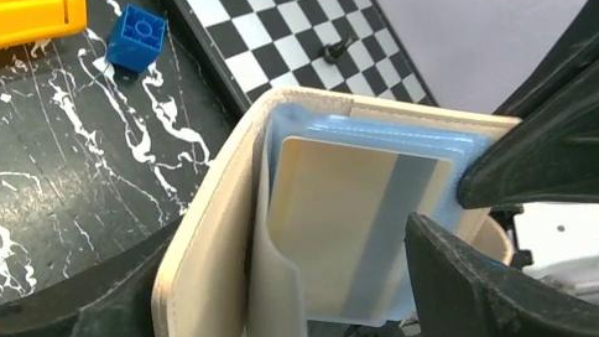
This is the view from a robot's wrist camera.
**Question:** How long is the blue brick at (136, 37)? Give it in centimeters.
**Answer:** 5.4

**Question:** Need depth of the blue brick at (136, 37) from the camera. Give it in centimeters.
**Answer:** 38.1

